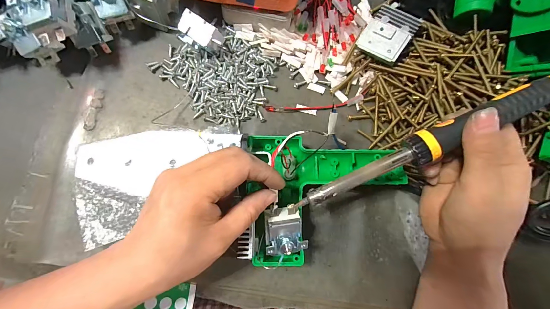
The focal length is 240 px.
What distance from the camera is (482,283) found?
17.2 centimetres

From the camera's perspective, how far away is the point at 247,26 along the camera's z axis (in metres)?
0.261

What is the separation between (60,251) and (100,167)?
8.1cm

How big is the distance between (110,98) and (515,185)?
1.162 ft

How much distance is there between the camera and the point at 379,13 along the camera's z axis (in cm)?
25.4

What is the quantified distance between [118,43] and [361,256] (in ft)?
1.122

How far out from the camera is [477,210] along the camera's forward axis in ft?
0.537

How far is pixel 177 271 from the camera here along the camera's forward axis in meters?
0.148

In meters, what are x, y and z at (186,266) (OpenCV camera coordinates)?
(-0.056, 0.071, 0.150)

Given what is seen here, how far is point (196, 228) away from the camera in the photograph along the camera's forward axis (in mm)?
148

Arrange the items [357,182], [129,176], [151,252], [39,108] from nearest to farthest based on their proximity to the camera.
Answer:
[151,252] < [357,182] < [129,176] < [39,108]

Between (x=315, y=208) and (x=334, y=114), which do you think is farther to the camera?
(x=315, y=208)

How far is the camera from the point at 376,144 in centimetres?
25.8

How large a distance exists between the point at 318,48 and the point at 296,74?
4.0 centimetres

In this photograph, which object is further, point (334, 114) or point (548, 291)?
point (548, 291)

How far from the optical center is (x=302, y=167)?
24.3 centimetres

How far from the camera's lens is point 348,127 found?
0.262 metres

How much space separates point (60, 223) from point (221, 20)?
26.0 cm

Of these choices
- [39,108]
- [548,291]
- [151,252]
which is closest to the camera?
[151,252]

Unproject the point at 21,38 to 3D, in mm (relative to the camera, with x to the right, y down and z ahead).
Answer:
(-227, -104, 212)

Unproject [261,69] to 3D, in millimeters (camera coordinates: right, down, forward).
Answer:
(-15, -93, 259)

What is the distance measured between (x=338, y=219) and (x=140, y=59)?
27.1 centimetres

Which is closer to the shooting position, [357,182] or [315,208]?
[357,182]
